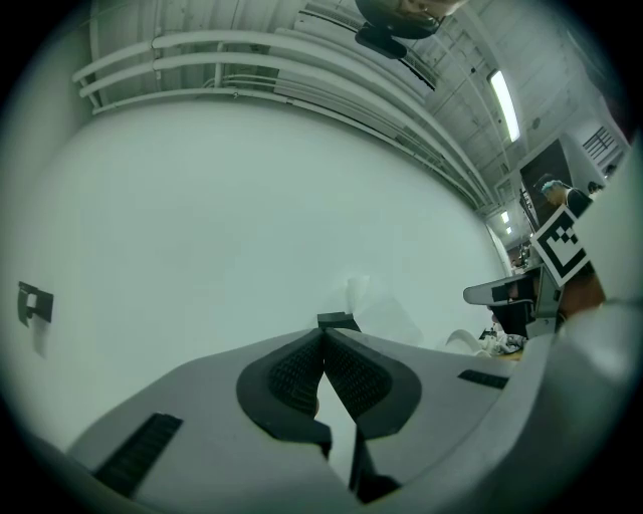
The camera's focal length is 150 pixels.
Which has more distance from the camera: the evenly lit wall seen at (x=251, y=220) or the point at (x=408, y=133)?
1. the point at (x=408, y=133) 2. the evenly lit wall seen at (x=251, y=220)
1.
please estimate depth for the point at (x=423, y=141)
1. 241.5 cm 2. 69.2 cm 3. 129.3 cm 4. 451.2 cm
3.
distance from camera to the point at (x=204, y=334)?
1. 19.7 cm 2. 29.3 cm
2.
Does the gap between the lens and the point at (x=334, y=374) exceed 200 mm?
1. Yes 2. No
2.
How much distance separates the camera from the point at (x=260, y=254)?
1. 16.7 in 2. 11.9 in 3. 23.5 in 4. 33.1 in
1.
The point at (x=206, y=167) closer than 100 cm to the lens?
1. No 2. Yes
2.
